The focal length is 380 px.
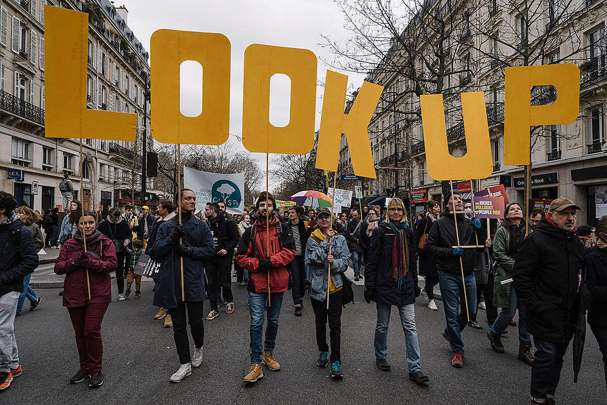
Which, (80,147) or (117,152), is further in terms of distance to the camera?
(117,152)

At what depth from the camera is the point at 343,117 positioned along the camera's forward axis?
5.19 m

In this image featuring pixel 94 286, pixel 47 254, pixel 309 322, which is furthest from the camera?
pixel 47 254

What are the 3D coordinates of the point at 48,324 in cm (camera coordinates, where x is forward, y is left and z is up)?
(583, 395, -188)

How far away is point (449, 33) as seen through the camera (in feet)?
42.3

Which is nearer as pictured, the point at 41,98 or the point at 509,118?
the point at 509,118

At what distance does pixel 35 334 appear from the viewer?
5324 millimetres

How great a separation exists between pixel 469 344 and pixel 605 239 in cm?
241

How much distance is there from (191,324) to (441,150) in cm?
391

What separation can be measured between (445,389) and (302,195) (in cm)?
1167

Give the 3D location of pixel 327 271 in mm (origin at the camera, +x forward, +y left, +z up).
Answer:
(4285, -274, -791)

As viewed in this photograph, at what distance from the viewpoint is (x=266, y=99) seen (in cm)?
439

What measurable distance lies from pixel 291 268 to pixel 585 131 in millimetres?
17947

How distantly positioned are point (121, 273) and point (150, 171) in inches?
364

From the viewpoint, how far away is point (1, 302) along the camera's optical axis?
373 cm

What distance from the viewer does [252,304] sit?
13.2 feet

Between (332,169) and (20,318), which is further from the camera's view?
(20,318)

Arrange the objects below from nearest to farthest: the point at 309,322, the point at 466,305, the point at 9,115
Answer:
the point at 466,305
the point at 309,322
the point at 9,115

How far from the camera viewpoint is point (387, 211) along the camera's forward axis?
4375mm

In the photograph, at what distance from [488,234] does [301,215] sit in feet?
11.8

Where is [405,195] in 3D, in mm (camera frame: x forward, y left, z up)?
(25828, -6988, 489)

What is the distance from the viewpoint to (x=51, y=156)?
1094 inches

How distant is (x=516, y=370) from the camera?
4.15 meters
